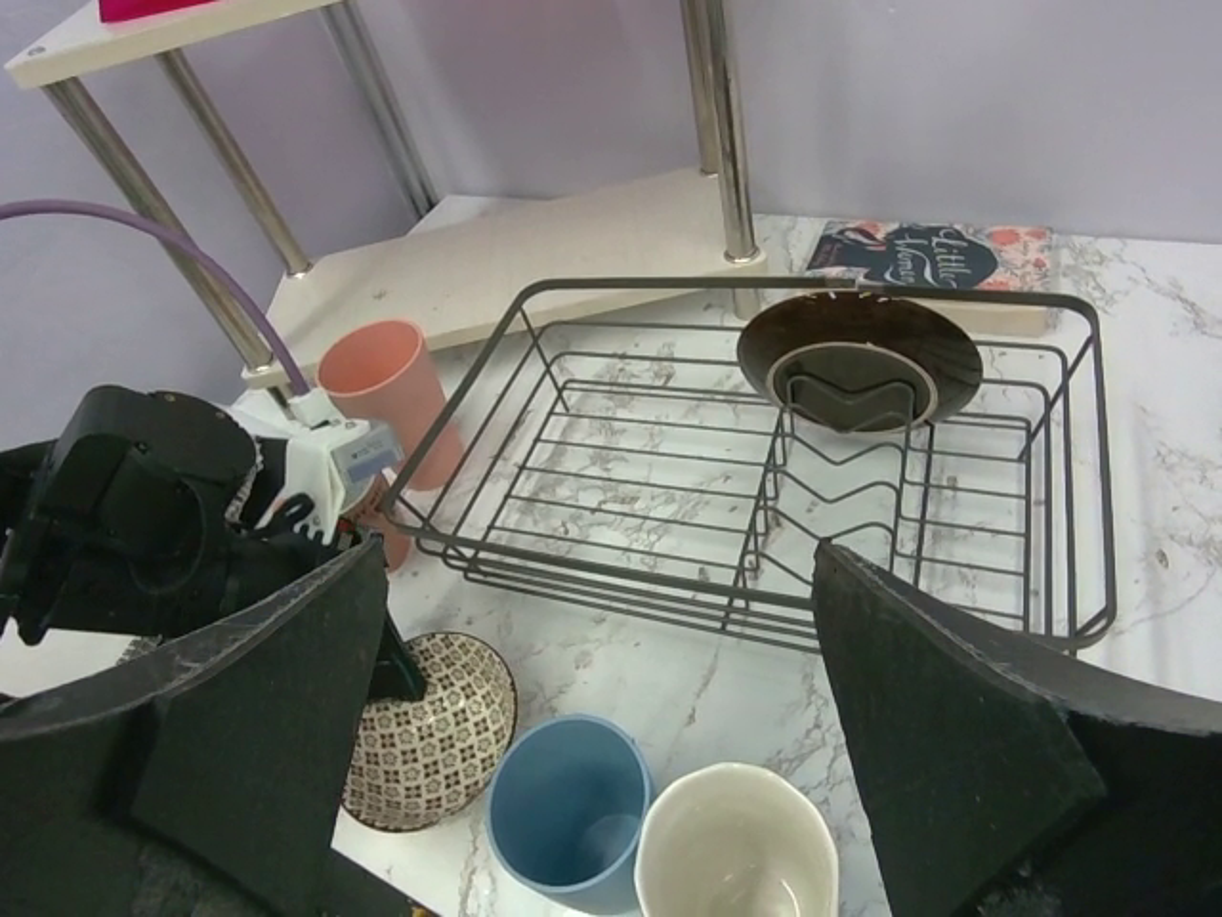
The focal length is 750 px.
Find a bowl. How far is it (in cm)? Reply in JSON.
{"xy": [860, 362], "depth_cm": 46.8}
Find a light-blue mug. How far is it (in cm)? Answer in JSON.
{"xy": [569, 793], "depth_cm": 39.8}
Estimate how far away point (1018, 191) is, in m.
0.67
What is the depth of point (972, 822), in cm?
8.6
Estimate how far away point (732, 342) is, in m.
0.68
